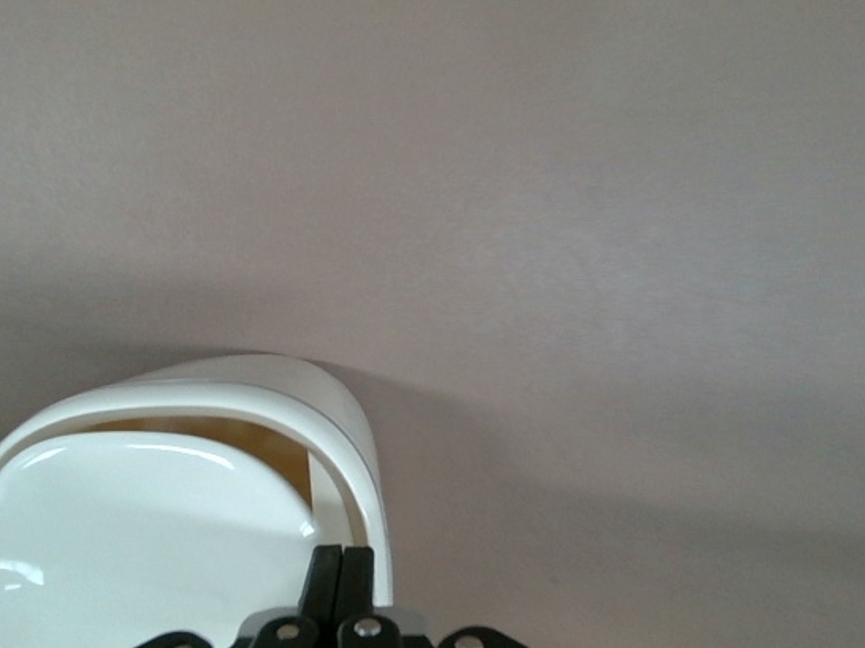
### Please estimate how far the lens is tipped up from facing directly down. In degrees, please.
7 degrees

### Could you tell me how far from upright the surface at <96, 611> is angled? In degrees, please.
88 degrees

